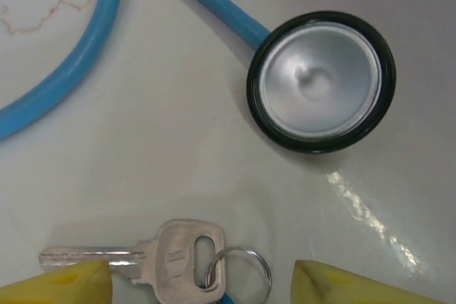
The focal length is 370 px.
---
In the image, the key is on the left.
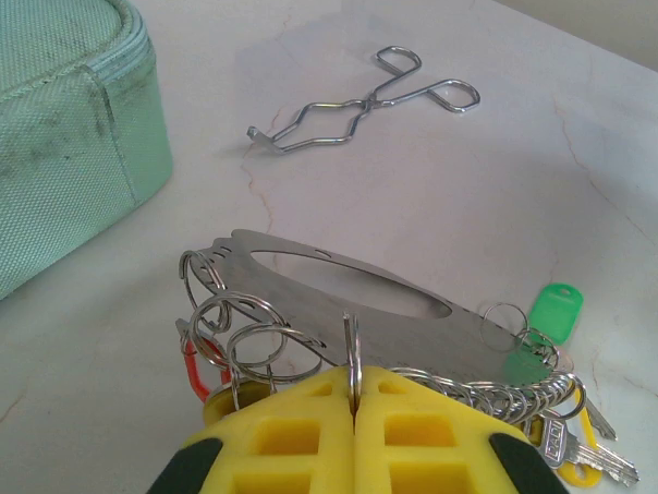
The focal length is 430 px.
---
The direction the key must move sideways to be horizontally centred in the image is left.
